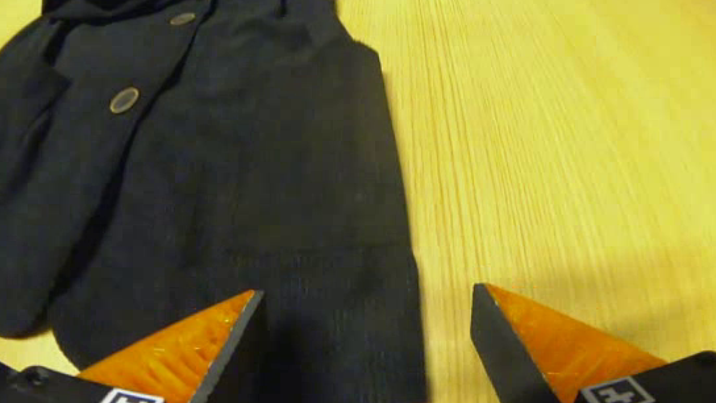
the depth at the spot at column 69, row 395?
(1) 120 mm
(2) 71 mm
2
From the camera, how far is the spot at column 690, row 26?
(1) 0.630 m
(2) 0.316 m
2
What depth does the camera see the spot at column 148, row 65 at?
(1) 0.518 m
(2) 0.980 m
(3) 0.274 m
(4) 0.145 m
3
